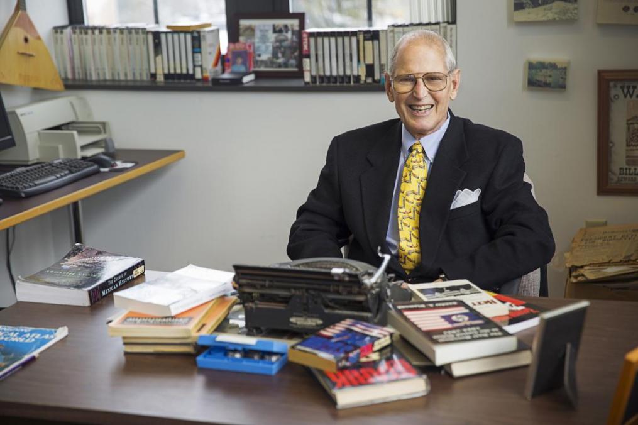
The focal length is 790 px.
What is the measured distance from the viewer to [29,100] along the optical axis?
380cm

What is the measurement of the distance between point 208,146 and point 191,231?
44cm

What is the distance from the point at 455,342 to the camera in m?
1.45

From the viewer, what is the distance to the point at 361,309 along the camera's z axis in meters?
1.57

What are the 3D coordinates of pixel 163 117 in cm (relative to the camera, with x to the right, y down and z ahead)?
(-73, -44, 373)

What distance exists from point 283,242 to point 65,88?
1285 millimetres

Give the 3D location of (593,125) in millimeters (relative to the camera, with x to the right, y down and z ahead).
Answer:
(1121, -355, 3238)

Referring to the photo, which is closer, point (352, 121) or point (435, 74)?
point (435, 74)

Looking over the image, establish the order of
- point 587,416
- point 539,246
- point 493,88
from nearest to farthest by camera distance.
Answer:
point 587,416 < point 539,246 < point 493,88

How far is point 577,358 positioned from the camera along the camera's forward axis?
1507 mm

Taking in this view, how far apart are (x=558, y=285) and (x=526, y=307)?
5.90 ft

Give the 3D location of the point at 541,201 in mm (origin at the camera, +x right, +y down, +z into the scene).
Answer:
(944, -47, 3367)

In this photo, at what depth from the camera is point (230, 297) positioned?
1.77m

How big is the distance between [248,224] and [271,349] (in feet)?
7.49

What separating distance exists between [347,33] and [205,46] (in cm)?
68

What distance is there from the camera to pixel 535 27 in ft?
10.5

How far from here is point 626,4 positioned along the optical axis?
10.1 feet

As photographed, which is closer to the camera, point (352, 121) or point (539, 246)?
point (539, 246)

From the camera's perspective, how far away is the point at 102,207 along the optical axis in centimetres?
394

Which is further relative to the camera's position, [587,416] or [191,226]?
[191,226]

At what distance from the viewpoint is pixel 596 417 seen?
1.31m

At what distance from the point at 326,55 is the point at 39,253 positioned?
1731 mm

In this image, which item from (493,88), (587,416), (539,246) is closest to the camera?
(587,416)
